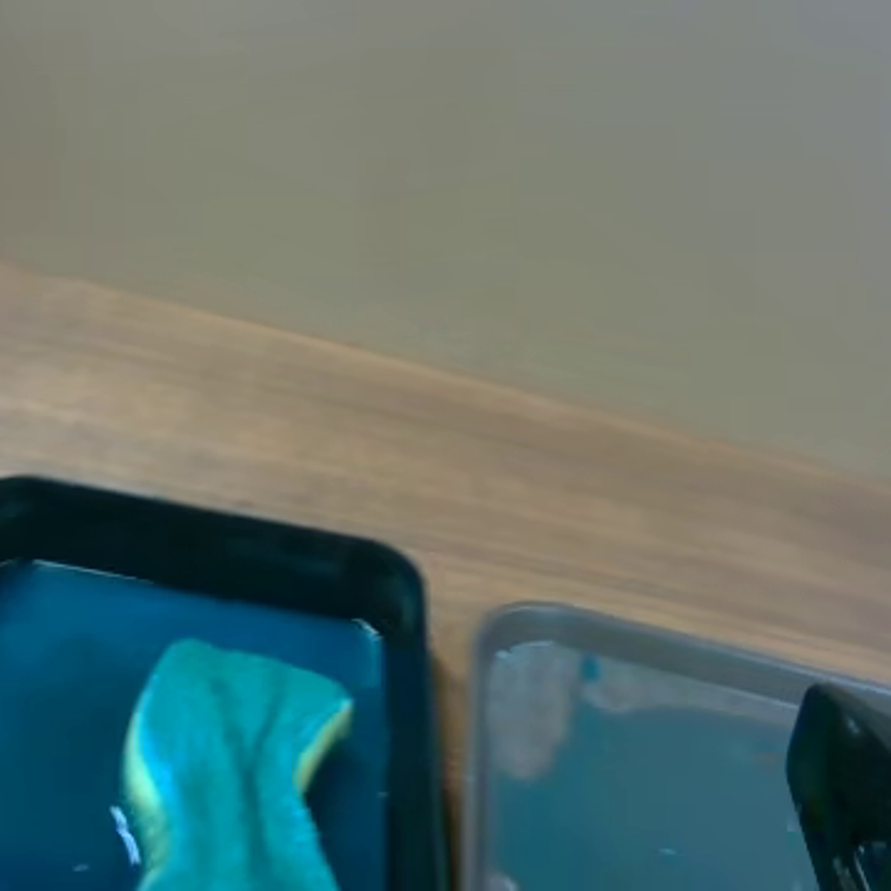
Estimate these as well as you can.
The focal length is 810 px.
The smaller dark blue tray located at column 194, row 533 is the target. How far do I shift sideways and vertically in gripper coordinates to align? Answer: Go 82 millimetres left and 106 millimetres down.
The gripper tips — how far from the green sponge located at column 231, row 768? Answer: 167 millimetres in a straight line.
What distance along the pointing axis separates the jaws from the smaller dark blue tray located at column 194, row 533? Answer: Close to 213 millimetres.
